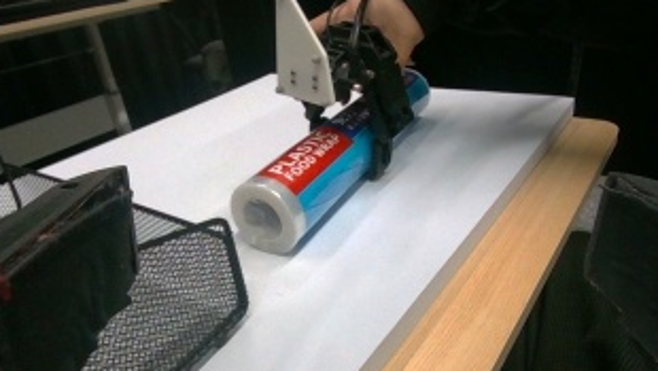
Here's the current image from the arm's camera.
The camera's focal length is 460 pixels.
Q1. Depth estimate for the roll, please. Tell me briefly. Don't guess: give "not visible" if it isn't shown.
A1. Looking through the camera, the roll is about 354 millimetres away.

